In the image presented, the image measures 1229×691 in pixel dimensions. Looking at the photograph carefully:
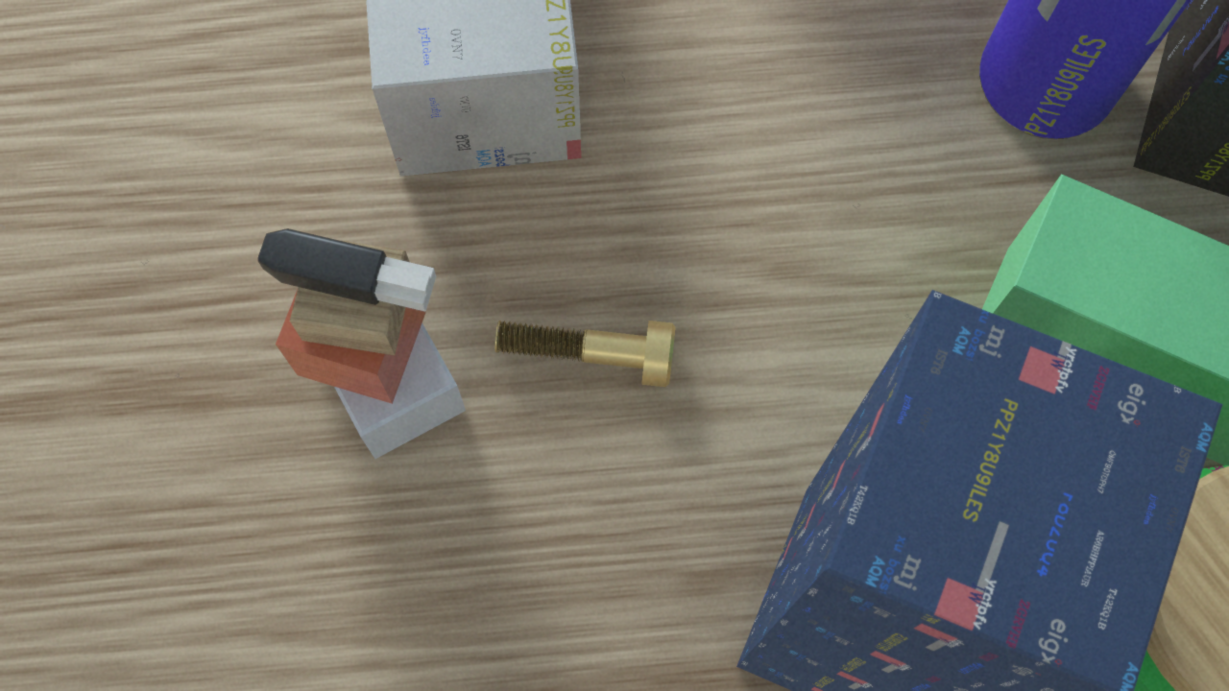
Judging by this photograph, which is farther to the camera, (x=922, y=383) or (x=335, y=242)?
(x=335, y=242)

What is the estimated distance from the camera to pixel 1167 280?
459 mm

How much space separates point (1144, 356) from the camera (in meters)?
0.461

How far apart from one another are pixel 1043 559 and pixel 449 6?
0.286m

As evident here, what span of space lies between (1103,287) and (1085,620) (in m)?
0.195

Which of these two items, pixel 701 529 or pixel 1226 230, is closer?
pixel 701 529

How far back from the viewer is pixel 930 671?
0.345 meters

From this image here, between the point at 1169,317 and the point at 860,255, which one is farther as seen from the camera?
the point at 860,255

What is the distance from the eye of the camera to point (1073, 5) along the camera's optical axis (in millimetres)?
466

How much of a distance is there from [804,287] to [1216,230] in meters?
0.156

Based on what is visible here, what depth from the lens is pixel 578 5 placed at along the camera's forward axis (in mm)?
564

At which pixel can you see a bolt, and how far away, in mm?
[595, 346], 503 mm

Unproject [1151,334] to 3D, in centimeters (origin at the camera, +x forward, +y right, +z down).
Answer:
(45.3, 16.9, -0.3)

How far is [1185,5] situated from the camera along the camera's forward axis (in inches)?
18.29

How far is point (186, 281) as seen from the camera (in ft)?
1.730

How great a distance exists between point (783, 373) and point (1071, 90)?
0.465 feet

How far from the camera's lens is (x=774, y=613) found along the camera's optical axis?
39.7 centimetres

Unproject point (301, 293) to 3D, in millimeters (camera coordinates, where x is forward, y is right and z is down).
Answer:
(433, -94, -16)
